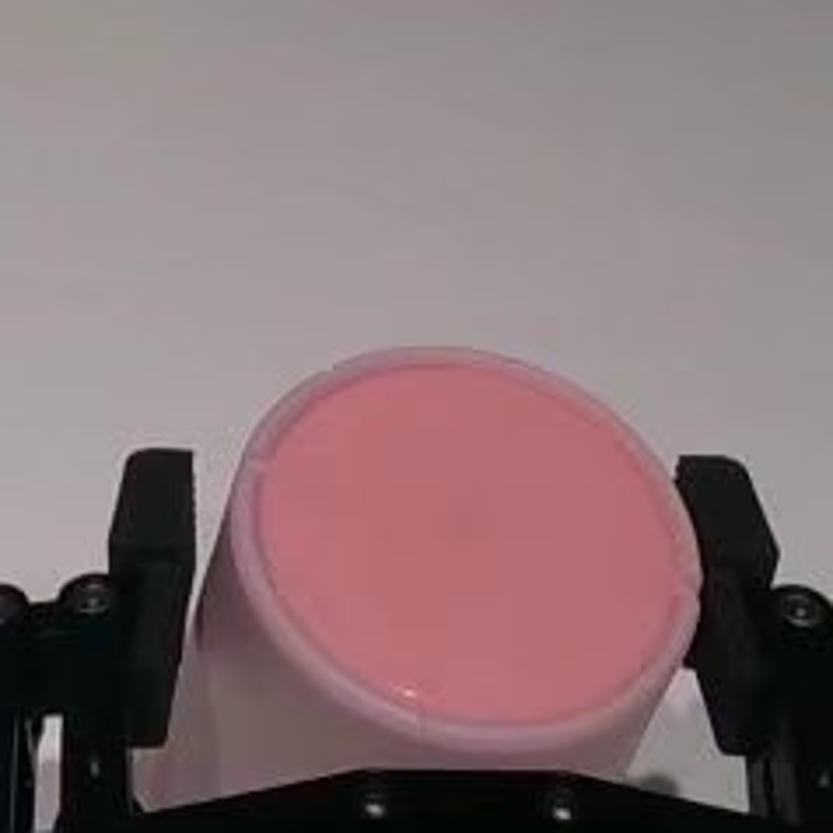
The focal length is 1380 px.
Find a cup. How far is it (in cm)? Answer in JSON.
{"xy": [460, 540], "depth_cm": 15.2}
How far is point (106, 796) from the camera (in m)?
0.129
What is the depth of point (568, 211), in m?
0.289
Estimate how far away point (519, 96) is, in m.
0.307
